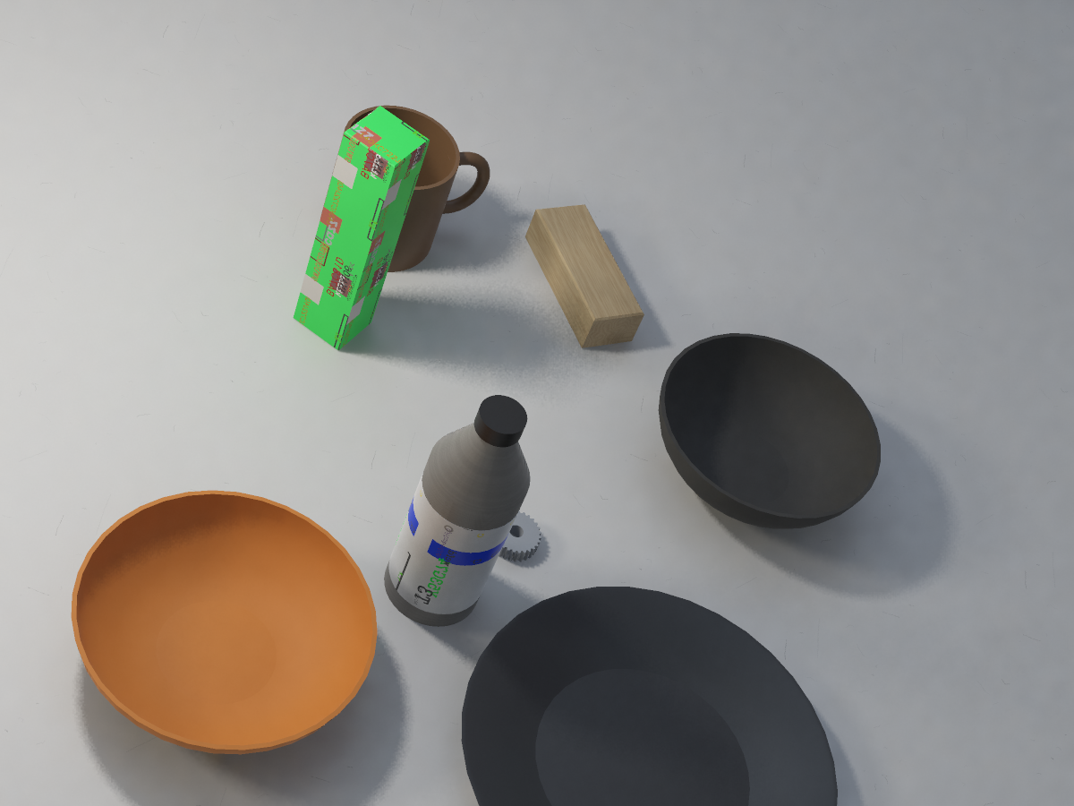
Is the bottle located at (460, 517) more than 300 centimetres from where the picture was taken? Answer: no
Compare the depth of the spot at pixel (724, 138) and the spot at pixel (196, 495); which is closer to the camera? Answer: the spot at pixel (196, 495)
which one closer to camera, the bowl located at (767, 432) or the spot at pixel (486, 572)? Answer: the spot at pixel (486, 572)
